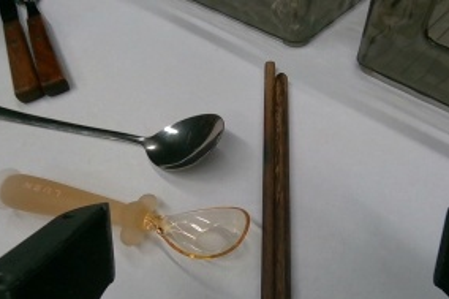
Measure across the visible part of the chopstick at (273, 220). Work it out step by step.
Real span ~ 1.1 cm
Edge pixels: (263, 220), (288, 220)
Span in the image = 288 - 263 = 25 px
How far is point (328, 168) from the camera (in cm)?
17.4
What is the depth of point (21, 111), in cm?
22.0
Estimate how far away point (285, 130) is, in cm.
18.6
